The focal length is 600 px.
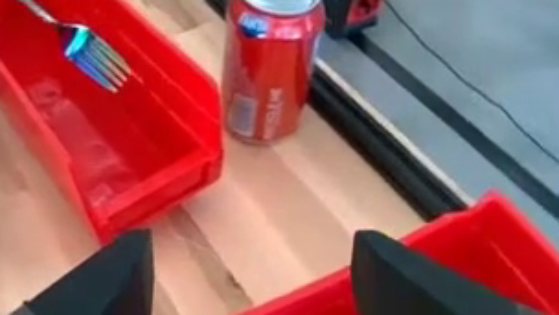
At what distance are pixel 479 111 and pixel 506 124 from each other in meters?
0.09

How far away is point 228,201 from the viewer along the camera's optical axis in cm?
43.0

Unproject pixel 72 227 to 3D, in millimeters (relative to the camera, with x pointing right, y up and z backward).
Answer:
(-143, -48, -400)

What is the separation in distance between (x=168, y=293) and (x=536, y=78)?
2.07 metres

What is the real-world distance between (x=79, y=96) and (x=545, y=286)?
35.5cm

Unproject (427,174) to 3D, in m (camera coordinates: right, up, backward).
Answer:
(0.104, -0.012, -0.446)

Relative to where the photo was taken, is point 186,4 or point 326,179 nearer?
point 326,179

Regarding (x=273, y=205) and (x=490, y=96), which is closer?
(x=273, y=205)

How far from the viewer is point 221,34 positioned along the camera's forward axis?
55.4 centimetres

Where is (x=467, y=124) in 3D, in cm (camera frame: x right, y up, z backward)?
(59.3, 10.6, -199.8)

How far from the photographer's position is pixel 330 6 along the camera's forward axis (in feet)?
6.95

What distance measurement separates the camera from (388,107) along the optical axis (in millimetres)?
2003

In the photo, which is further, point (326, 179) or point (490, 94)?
point (490, 94)

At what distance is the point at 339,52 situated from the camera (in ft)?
7.08

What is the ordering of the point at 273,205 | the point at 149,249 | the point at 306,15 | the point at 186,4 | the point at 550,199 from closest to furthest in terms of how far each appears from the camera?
1. the point at 149,249
2. the point at 306,15
3. the point at 273,205
4. the point at 186,4
5. the point at 550,199

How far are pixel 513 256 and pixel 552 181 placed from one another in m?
1.69

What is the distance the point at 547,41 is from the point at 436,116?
637mm

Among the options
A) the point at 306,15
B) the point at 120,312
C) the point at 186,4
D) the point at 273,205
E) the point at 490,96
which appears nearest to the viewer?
the point at 120,312

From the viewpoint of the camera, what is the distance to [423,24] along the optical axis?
7.582 feet

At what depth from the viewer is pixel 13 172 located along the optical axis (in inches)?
16.63

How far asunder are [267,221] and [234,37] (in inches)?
5.10

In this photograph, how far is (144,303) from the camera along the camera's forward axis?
9.3 cm

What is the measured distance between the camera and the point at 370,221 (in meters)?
0.44
